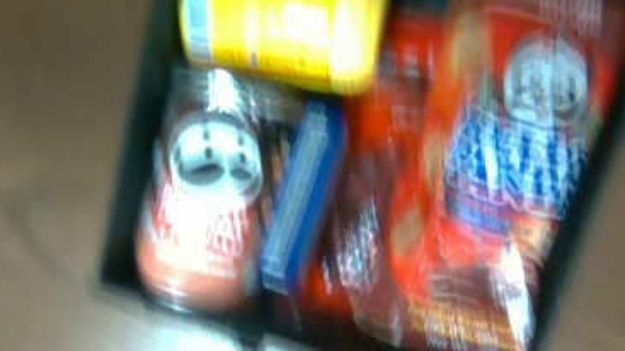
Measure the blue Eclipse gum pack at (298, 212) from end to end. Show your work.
Actual size ≈ 9.1 cm
Opposite edges: (274, 289), (334, 104)
Apparent size = sqrt((334 - 274)^2 + (289 - 104)^2) = 194 px
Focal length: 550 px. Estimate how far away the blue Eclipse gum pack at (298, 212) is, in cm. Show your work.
Depth = focal length * actual size / apparent size = 550 * 9.1 / 194 = 25.8 cm
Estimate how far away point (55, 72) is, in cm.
33.4
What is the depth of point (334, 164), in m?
0.25
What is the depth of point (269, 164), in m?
0.26
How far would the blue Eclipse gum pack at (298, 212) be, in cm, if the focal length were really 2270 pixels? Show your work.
Depth = focal length * actual size / apparent size = 2270 * 9.1 / 194 = 106.5 cm
